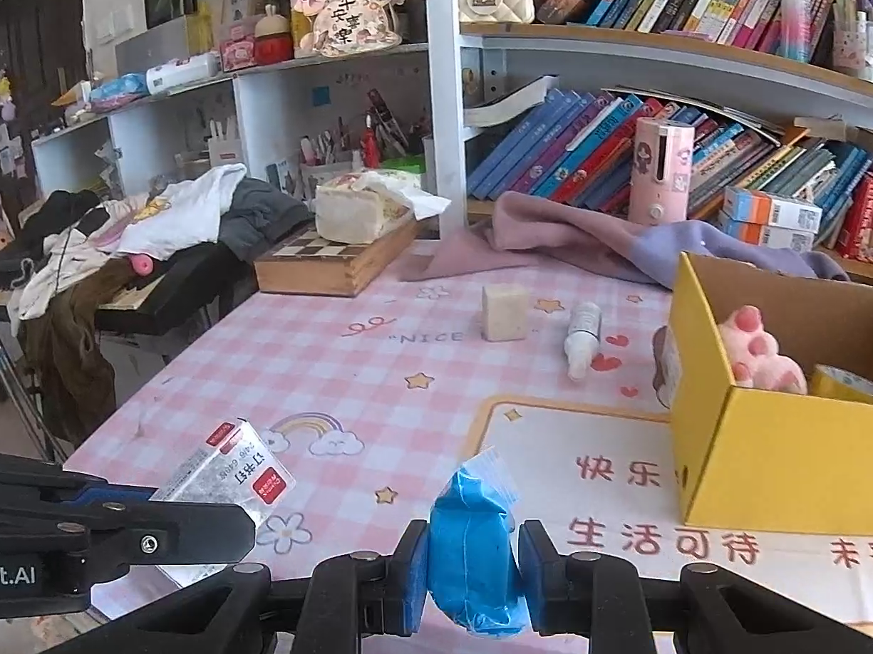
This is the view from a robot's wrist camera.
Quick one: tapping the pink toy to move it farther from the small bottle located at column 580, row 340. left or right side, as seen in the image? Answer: left
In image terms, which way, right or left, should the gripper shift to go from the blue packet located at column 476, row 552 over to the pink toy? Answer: right
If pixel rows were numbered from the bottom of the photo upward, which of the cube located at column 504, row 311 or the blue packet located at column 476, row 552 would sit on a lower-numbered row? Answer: the blue packet
